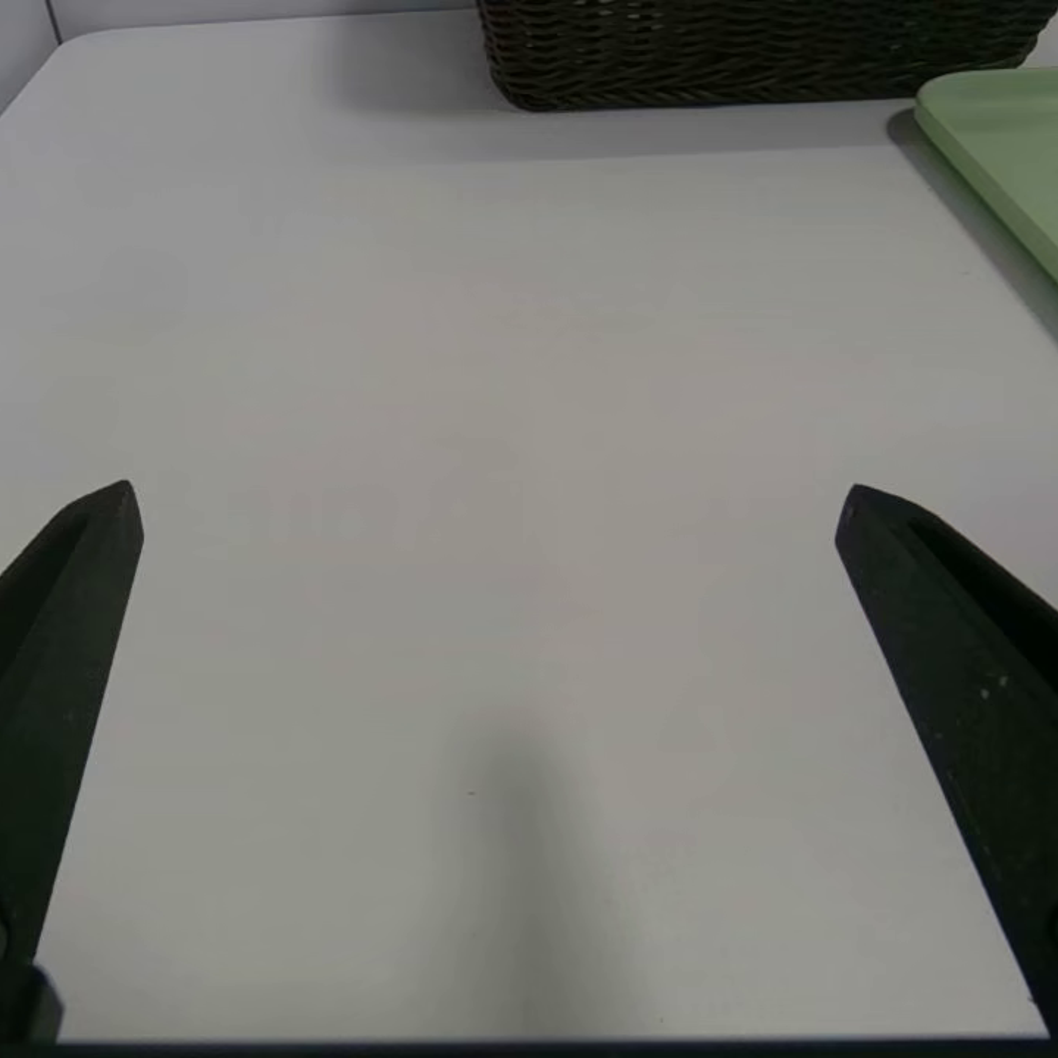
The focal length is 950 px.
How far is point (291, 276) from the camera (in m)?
0.35
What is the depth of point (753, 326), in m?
0.31
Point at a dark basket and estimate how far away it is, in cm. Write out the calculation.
Pixel: (582, 53)
Opposite edges: (488, 55), (1026, 55)
Apparent span = 1026 - 488 = 538 px
Actual span ≈ 23.4 cm
Depth = focal length * actual span / apparent span = 950 * 23.4 / 538 = 41.3 cm
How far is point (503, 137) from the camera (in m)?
0.42
